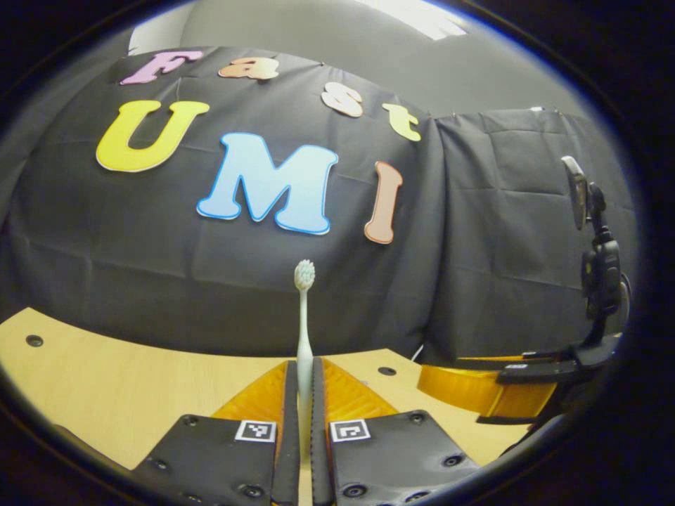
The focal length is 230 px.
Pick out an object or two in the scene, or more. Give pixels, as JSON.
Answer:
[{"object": "slim white plastic toothbrush", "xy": [304, 316]}]

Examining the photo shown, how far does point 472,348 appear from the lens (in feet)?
2.473

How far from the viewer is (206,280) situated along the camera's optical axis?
1.817ft

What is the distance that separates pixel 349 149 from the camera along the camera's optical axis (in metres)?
0.800

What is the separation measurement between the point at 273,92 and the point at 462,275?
1157mm

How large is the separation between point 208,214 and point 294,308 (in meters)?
0.421

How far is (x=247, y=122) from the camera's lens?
0.601m

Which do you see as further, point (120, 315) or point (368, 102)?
point (368, 102)

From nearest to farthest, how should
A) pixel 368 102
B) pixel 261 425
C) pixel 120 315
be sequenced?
pixel 261 425
pixel 120 315
pixel 368 102

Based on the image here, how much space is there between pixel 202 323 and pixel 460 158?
140.2cm

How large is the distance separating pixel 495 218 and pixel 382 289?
0.656 metres

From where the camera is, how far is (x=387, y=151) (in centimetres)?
90.3

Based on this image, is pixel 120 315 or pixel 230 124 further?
pixel 230 124

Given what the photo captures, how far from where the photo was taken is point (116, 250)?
0.405 metres

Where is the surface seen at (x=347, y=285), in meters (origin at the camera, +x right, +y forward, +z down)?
(0.037, 0.783, 0.130)

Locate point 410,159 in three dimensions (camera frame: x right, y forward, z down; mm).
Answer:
(365, 972, -510)

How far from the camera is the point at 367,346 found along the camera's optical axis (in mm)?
835

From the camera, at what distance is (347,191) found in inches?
31.03
